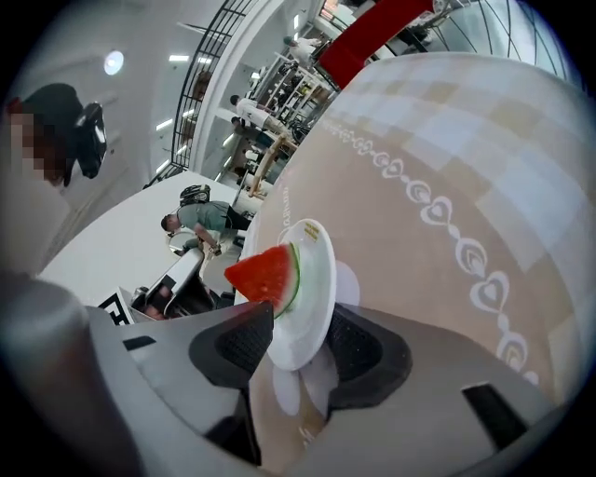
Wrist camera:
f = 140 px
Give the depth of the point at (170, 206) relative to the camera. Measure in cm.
205.7
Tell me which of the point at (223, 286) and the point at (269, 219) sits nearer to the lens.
point at (269, 219)
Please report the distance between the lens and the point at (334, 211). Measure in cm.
14.0
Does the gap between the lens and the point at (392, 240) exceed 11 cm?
no
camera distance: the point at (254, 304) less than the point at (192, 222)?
yes
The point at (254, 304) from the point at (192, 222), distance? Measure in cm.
181.7
